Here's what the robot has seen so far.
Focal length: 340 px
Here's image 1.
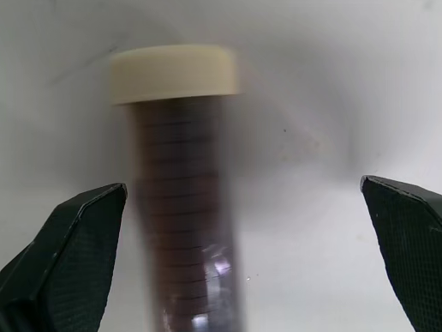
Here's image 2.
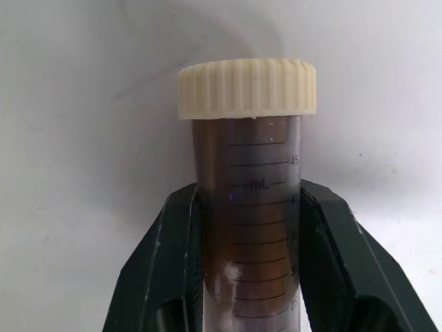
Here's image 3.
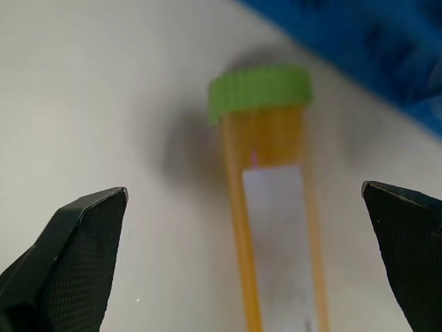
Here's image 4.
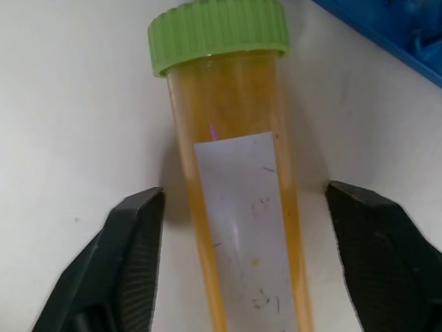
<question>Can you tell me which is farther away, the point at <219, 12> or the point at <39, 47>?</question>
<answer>I'd go with the point at <39, 47>.</answer>
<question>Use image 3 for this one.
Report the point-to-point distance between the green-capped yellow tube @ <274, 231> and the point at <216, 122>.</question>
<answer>0.041 metres</answer>
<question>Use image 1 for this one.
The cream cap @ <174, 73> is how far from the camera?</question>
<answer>0.079 metres from the camera.</answer>
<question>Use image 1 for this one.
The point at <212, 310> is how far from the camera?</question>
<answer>I'd say 0.091 metres.</answer>
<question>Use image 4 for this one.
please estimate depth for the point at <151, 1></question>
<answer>The depth is 0.096 metres.</answer>
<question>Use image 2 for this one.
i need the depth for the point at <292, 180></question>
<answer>Roughly 0.079 metres.</answer>
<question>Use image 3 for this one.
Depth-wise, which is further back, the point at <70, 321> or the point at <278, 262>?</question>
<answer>I think the point at <278, 262>.</answer>
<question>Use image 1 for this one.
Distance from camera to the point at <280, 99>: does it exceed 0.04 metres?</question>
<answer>yep</answer>
